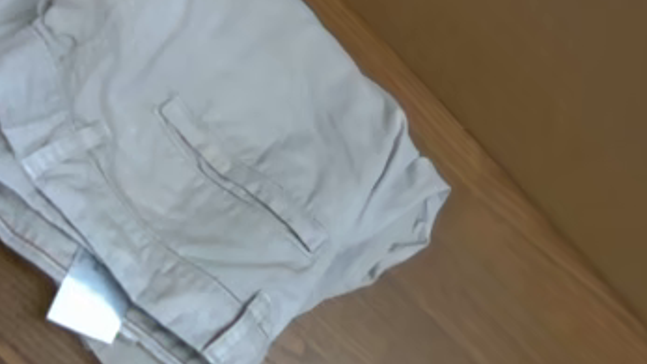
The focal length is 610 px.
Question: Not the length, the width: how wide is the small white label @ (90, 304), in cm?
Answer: approx. 3.6 centimetres

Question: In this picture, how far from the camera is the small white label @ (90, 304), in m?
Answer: approx. 0.322 metres

